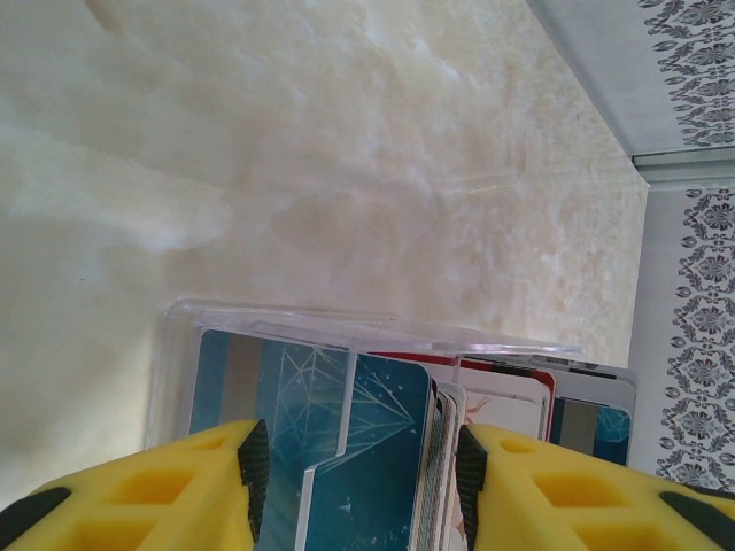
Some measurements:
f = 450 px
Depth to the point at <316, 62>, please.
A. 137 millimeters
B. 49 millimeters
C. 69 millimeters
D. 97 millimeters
A

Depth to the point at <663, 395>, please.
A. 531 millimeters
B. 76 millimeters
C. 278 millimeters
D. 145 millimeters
A

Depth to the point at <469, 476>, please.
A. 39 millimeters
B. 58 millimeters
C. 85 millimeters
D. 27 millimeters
C

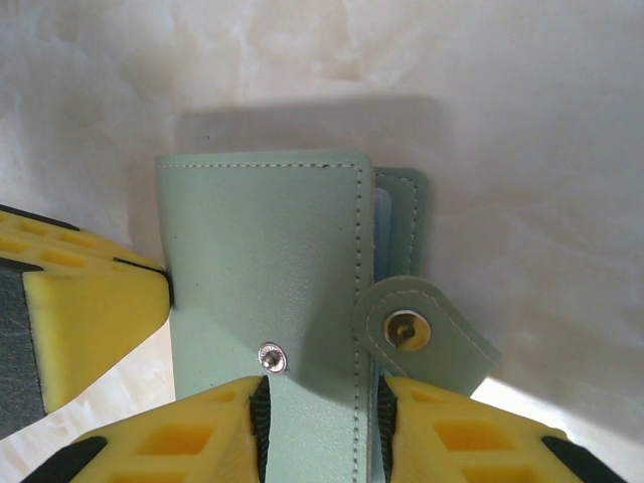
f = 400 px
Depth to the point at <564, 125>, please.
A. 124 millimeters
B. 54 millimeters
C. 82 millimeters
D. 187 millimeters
C

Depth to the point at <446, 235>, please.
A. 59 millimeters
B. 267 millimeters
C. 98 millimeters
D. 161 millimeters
C

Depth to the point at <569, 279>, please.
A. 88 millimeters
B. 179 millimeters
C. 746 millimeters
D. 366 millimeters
A

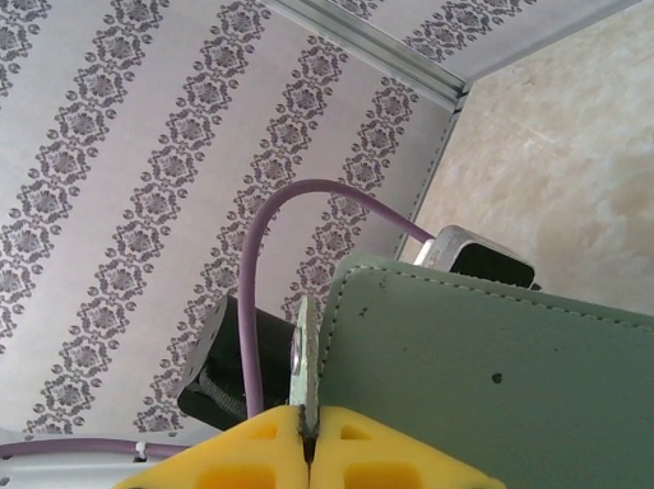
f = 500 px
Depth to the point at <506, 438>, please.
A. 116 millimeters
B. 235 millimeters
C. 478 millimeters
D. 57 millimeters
A

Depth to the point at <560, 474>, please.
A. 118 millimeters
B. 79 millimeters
A

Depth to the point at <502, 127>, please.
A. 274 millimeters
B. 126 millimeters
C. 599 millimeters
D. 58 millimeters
C

